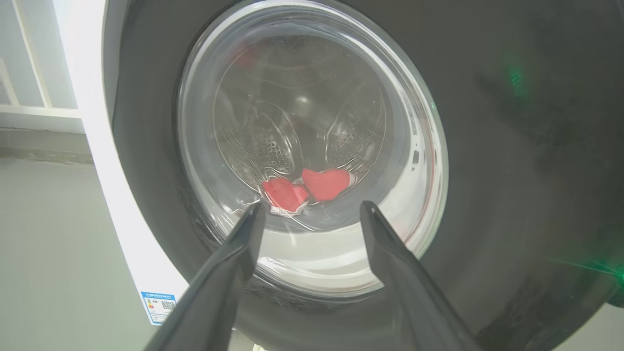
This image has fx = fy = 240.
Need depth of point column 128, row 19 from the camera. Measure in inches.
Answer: It's roughly 9.7 in from the lens.
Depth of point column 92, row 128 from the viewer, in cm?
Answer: 28.8 cm or so.
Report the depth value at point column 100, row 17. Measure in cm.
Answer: 24.0 cm, roughly.
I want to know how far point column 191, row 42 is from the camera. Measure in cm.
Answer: Somewhere near 26.7 cm.
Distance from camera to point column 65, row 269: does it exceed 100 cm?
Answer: No.
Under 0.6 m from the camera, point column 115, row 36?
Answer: Yes.
